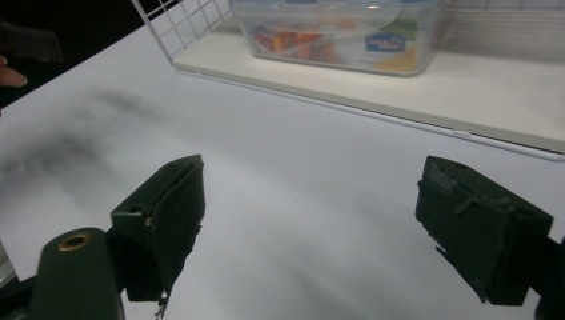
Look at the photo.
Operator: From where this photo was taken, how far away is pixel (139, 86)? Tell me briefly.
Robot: I'd say 37.5 centimeters.
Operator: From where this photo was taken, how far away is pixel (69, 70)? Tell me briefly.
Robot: I'd say 49.7 centimeters.
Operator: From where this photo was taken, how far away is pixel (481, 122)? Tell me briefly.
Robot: I'd say 18.8 centimeters.
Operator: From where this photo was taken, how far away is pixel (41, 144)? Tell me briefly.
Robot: I'd say 33.6 centimeters.
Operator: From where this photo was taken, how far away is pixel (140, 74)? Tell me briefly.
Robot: I'd say 39.9 centimeters.
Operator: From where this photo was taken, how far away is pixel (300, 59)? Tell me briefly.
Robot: I'd say 28.0 centimeters.
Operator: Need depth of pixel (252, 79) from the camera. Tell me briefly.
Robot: It's roughly 29.7 centimeters from the lens.
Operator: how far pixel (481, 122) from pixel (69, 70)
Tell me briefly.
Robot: 60.0 centimeters
